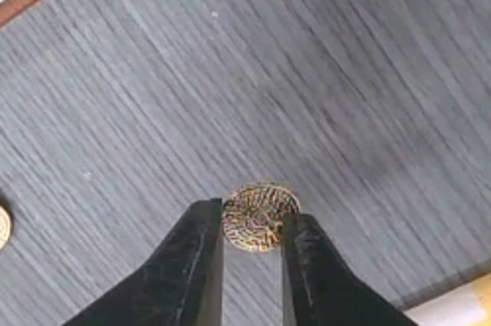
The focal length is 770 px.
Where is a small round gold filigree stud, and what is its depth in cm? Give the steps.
Position in the image: (262, 215)
Endpoints: (237, 248), (274, 185)
Span in the image = √((274 - 237)² + (248 - 185)²) = 73 px
Real span ≈ 1.5 cm
Distance from the camera = focal length × real span / span in the image = 770 × 1.5 / 73 = 15.8 cm
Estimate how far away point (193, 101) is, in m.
0.172
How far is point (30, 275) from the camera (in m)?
0.192
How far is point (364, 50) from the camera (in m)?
0.166
